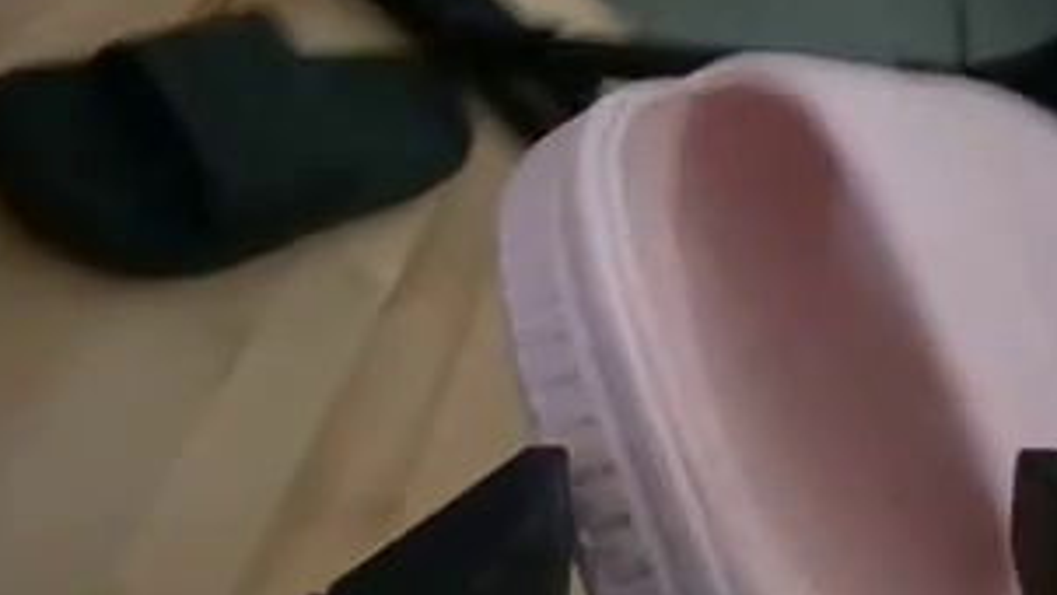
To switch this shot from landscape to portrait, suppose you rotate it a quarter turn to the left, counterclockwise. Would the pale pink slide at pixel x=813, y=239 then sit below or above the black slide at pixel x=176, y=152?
Above
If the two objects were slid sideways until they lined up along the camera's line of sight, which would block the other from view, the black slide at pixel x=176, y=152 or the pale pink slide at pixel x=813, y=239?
The pale pink slide
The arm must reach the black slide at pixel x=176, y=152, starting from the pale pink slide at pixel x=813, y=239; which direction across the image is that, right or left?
Left
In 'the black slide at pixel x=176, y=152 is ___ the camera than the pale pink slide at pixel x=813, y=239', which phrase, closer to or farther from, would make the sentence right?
Farther from
